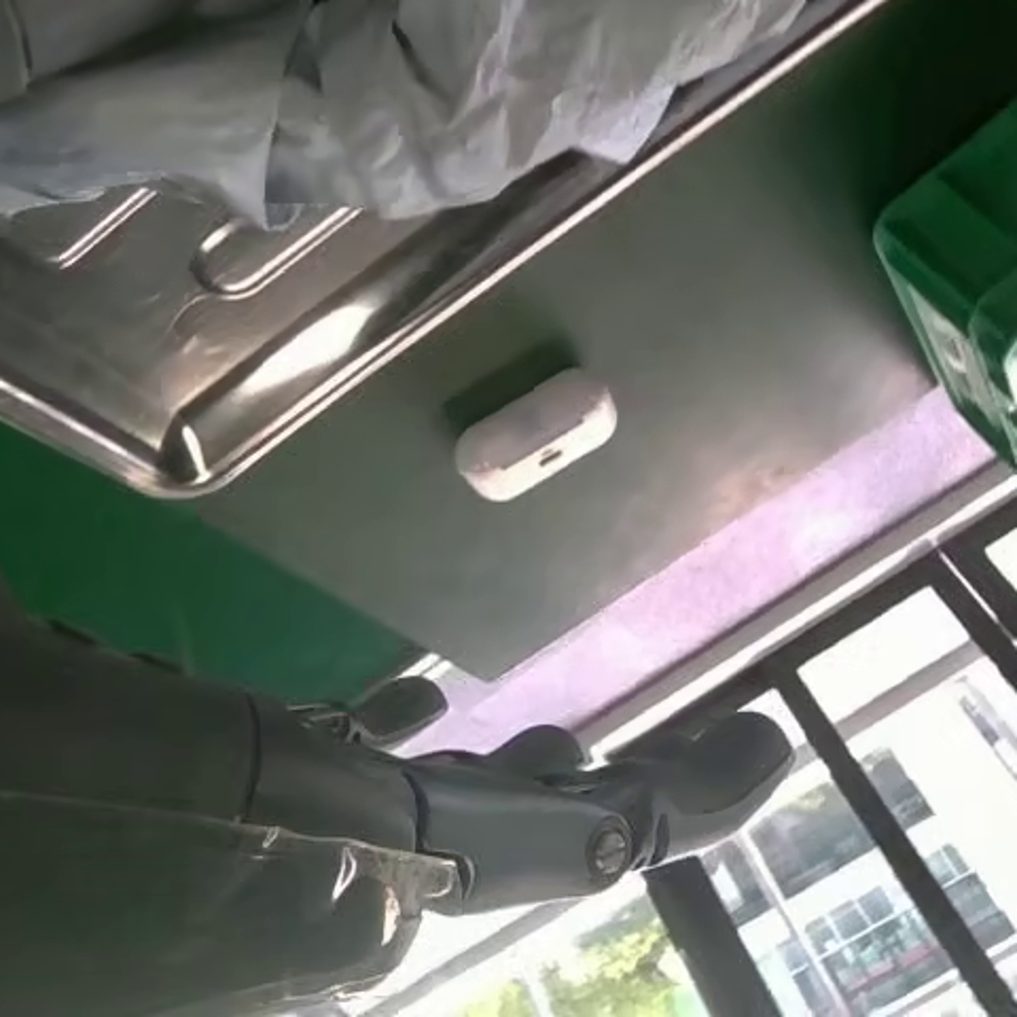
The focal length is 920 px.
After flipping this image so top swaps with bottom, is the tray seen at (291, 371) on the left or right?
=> left
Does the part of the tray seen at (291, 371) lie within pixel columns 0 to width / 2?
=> yes
